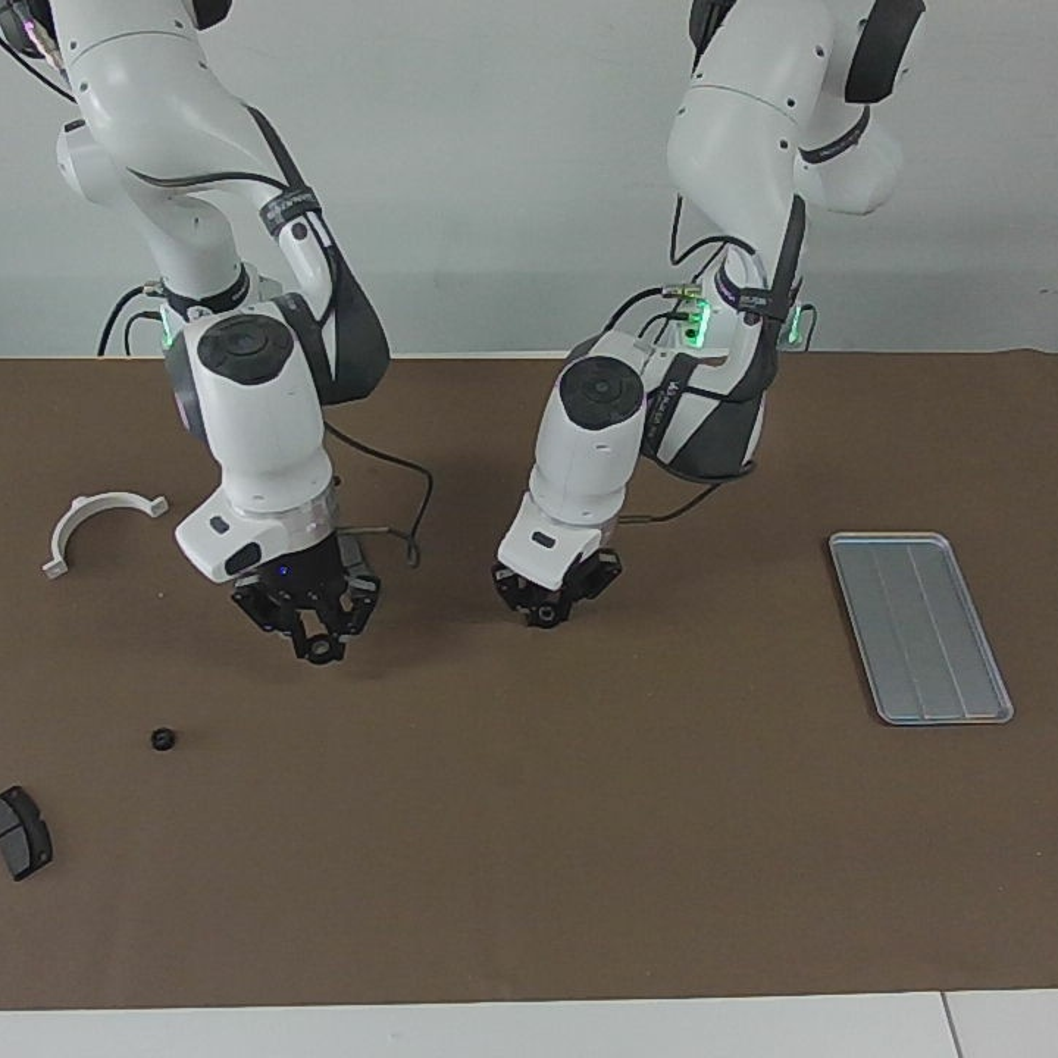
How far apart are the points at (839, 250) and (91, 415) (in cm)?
152.9
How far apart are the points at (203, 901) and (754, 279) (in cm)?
74.0
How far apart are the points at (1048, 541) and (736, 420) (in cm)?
56.3
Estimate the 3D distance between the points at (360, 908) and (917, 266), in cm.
178.2
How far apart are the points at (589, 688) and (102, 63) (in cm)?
71.1
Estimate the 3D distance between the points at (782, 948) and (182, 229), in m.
1.079
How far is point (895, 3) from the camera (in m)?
0.788
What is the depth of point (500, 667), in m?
0.966
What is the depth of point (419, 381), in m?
1.217
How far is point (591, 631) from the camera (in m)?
0.993
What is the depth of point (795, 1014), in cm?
77.6
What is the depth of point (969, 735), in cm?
92.8
